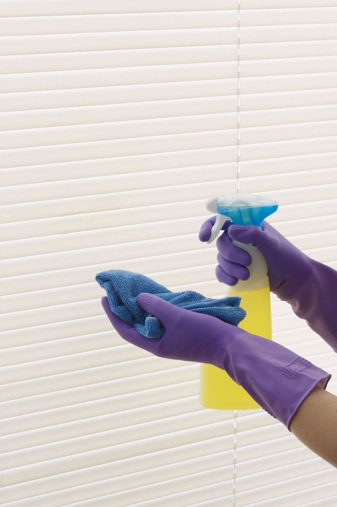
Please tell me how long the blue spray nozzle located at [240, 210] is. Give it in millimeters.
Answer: 91 mm
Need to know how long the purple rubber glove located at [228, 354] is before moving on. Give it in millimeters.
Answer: 296 mm
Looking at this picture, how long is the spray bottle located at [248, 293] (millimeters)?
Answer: 287 mm
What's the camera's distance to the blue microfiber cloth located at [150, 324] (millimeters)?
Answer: 1144 mm
